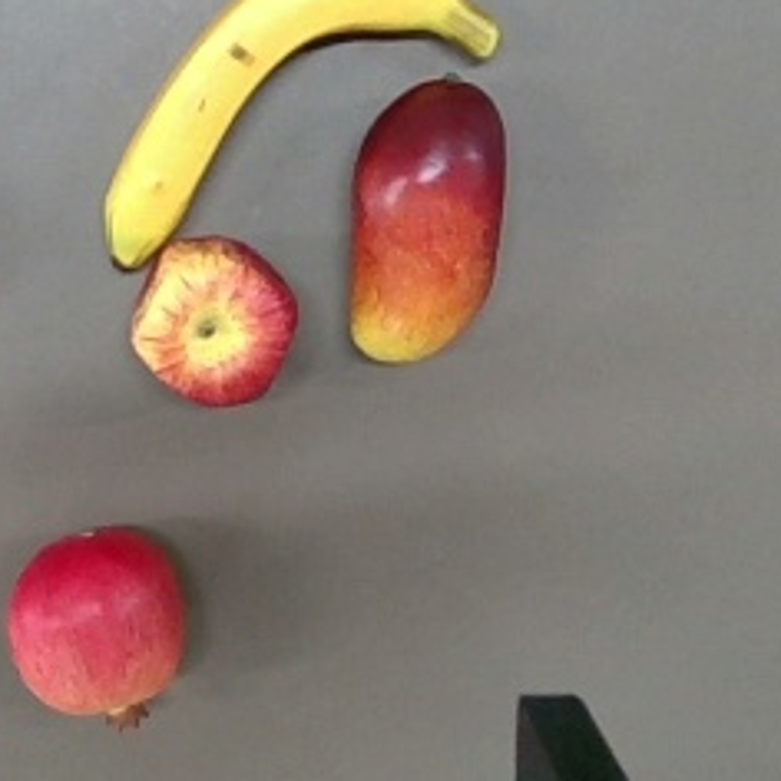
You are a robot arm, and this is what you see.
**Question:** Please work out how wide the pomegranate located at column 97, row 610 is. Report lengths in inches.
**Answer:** ~3.0 in.

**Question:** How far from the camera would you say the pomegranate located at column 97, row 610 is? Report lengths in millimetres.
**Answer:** ~537 mm.

